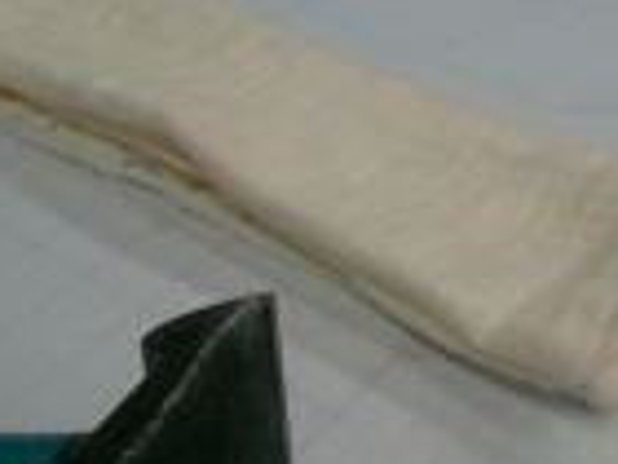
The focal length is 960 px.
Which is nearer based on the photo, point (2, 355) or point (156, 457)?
point (156, 457)

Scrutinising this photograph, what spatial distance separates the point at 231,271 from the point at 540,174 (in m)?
0.08

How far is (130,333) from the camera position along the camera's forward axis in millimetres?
234

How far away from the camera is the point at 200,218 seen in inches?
10.44

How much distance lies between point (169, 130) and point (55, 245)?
4.2 centimetres

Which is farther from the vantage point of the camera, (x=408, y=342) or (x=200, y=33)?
(x=200, y=33)

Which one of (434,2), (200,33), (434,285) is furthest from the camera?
(434,2)

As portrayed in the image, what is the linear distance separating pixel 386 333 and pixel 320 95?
0.257 ft

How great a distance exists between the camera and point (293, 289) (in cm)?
24.0

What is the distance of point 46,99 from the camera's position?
0.29 m

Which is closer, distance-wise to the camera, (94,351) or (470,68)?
(94,351)

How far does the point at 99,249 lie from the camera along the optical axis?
0.26 meters

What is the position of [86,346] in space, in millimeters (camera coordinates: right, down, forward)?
(-49, 27, 233)

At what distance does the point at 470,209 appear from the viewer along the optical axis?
235 mm

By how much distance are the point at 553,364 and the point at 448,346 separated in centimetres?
3.3

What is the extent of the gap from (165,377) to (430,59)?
24.7 cm

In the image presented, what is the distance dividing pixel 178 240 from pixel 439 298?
0.08m

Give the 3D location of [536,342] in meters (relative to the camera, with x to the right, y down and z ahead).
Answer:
(0.047, 0.023, 0.193)

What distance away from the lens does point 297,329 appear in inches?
9.00

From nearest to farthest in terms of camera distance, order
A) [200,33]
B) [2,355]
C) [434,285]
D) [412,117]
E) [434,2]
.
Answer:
1. [434,285]
2. [2,355]
3. [412,117]
4. [200,33]
5. [434,2]

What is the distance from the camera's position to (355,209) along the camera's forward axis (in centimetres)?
23.3

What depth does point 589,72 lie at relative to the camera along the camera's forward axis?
0.30 m

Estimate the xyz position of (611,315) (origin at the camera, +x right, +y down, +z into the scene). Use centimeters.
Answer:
(6.2, 1.7, 19.1)
